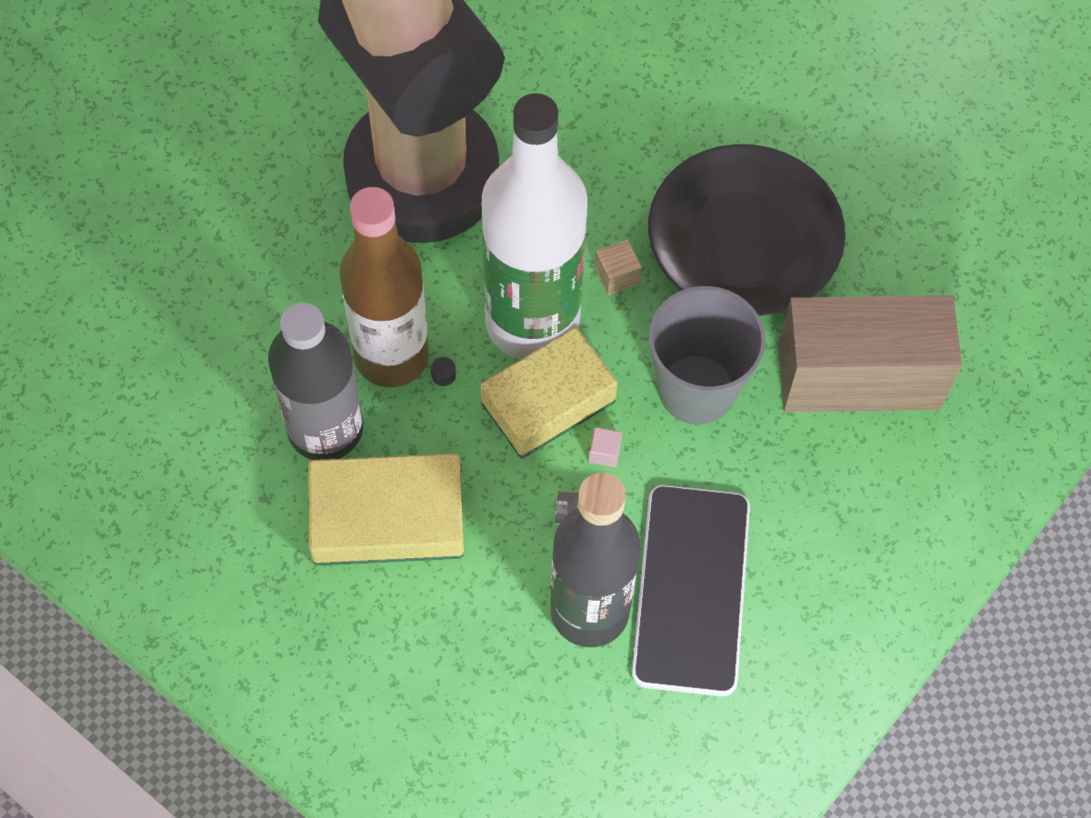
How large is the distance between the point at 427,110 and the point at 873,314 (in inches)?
14.55

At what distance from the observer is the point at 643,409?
5.049 ft

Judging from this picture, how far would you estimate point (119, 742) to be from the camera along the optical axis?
6.962 feet

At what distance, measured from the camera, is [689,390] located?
1.453 meters

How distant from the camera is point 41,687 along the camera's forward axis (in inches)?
84.50

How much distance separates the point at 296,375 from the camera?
1.393 metres

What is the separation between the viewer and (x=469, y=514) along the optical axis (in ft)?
4.922

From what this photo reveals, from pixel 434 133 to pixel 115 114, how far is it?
1.038ft

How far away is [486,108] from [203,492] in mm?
411

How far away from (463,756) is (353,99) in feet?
1.884

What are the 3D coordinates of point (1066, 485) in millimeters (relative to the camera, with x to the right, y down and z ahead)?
(404, 60, 1517)

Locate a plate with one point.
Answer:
[747,225]

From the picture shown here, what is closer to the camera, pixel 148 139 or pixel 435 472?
pixel 435 472

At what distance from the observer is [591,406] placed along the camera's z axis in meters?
1.515

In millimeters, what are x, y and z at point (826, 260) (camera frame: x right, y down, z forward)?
(227, -120, 1576)

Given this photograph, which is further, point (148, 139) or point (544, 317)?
point (148, 139)

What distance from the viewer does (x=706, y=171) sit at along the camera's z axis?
1613 mm

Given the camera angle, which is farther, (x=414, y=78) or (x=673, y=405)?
(x=673, y=405)
